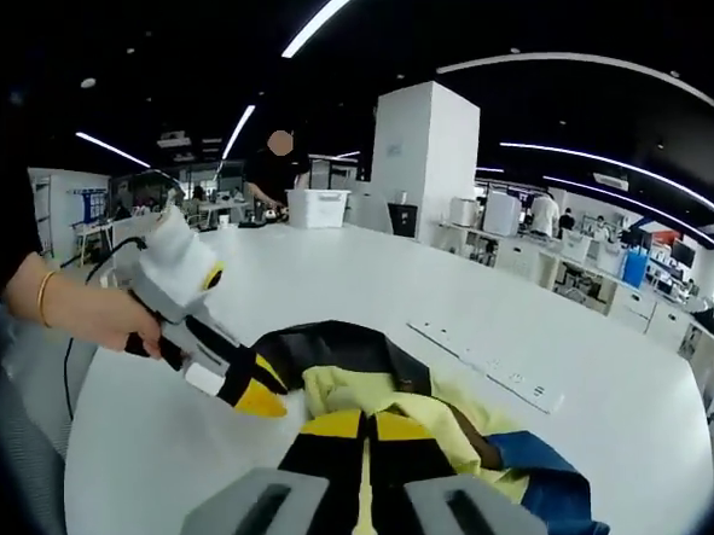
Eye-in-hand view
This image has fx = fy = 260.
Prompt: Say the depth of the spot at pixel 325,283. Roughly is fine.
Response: About 24 in

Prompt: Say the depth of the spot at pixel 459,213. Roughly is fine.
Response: About 93 in

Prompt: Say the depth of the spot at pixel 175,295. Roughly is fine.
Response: About 6 in

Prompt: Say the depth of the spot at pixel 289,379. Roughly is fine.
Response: About 11 in

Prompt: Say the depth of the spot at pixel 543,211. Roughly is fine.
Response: About 126 in

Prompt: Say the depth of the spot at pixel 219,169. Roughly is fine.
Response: About 205 in

